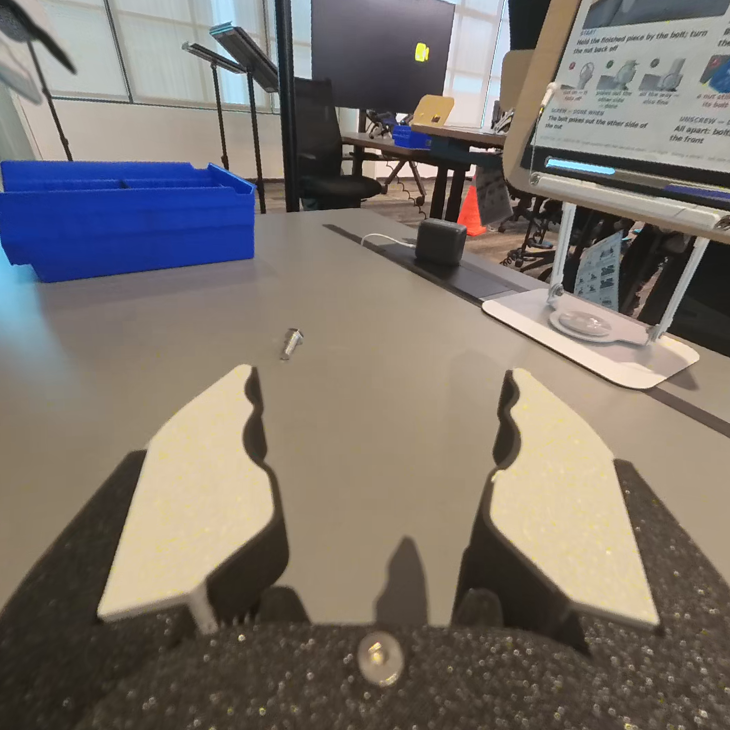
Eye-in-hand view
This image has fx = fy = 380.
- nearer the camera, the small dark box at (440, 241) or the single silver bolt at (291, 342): The single silver bolt.
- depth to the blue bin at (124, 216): 49.9cm.
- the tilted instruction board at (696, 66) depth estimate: 32.5cm.
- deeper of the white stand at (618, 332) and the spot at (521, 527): The white stand at (618, 332).
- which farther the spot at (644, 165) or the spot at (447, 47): The spot at (447, 47).
